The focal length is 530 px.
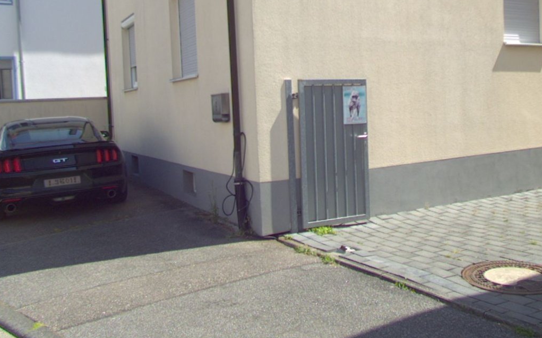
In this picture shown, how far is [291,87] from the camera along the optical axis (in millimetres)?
5644

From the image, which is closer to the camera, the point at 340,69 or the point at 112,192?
the point at 340,69

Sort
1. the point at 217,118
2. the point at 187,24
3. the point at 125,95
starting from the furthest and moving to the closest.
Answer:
the point at 125,95 → the point at 187,24 → the point at 217,118

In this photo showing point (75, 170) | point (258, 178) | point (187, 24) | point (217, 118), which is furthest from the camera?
point (187, 24)

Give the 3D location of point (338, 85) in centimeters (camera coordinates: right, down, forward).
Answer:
(76, -91, 584)

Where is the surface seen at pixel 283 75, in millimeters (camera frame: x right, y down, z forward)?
(140, -966, 5568)

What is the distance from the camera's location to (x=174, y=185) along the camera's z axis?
8301mm

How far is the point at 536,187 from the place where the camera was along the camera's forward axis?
763 centimetres

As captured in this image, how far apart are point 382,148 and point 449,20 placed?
6.43 ft

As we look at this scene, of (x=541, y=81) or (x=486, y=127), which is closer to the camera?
(x=486, y=127)

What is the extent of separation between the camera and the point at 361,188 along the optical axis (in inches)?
238

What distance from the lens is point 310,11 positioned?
5677 millimetres

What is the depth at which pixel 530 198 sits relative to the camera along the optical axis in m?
7.12

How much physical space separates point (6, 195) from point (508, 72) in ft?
22.6

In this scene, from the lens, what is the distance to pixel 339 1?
19.1ft

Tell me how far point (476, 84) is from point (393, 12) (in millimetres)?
1680

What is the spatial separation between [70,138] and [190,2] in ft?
7.89

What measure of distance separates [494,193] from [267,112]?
3686 millimetres

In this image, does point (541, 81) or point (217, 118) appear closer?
point (217, 118)

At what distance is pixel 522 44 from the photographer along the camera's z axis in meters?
7.38

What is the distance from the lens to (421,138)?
6.59m

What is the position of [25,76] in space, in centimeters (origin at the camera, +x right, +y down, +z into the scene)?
(-724, -269, 1587)

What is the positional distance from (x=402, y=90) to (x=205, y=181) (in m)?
2.79
